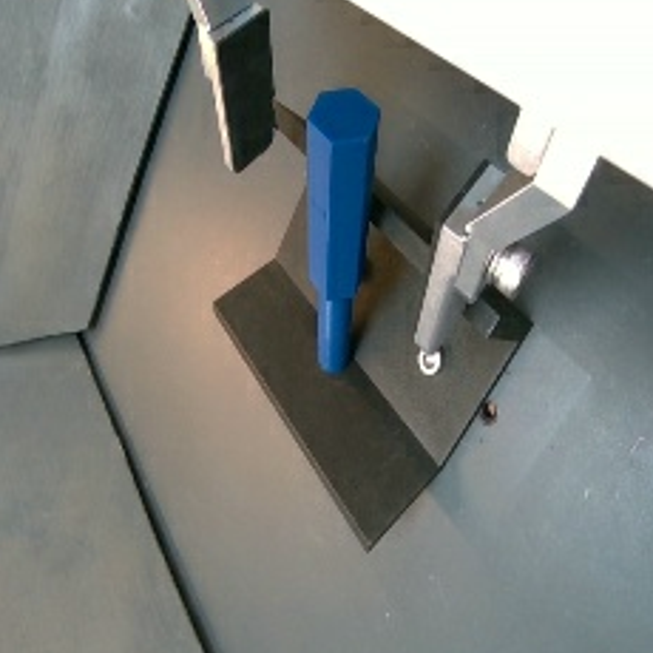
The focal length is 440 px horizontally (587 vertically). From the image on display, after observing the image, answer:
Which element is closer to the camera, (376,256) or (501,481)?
(501,481)

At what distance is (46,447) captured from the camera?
334 mm

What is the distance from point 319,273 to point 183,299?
170mm

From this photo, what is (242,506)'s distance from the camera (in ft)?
0.871

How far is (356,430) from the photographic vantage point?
196 millimetres

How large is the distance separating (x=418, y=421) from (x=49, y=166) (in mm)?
309

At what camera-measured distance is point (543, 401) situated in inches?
6.81

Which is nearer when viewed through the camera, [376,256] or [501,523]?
[501,523]

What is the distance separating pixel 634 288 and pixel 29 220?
1.283ft

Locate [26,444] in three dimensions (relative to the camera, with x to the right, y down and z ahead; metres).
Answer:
(-0.234, 0.069, 0.334)

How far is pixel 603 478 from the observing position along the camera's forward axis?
0.161 m

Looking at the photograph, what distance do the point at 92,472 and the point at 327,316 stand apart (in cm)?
24.2

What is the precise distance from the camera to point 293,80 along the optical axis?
25.1cm

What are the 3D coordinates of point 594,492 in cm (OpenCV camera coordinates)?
(9.6, 4.5, 16.3)

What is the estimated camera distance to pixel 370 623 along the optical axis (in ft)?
0.700

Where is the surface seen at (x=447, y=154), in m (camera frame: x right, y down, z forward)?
(0.053, -0.057, 0.197)

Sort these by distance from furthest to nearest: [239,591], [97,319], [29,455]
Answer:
[97,319], [29,455], [239,591]

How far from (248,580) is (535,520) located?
6.47 inches

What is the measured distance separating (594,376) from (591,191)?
5.1cm

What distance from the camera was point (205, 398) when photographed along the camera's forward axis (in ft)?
0.946

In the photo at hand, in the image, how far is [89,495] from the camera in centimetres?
31.7

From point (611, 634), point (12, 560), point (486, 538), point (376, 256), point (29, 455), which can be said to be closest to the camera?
point (611, 634)
